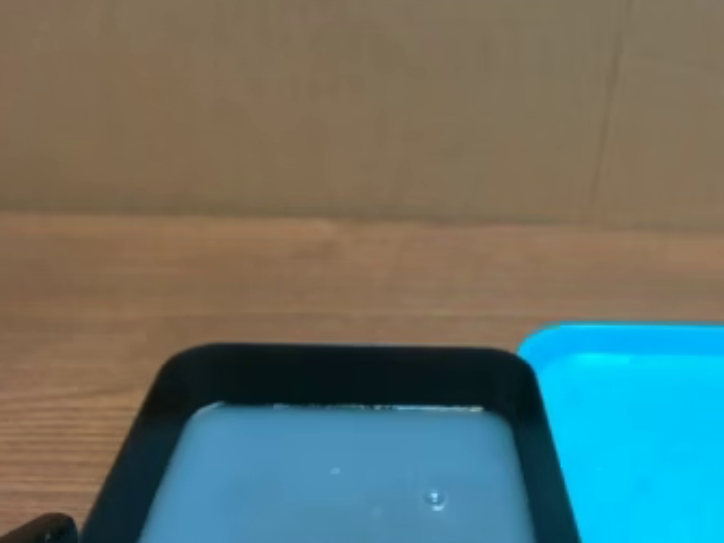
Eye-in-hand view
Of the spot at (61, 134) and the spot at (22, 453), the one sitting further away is the spot at (61, 134).
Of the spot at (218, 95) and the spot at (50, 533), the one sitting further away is the spot at (218, 95).
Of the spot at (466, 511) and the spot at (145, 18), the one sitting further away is the spot at (145, 18).
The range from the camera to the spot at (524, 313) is 47.7cm.
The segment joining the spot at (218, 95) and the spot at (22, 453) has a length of 33.7cm.
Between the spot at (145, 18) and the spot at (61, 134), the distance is 12.8cm.
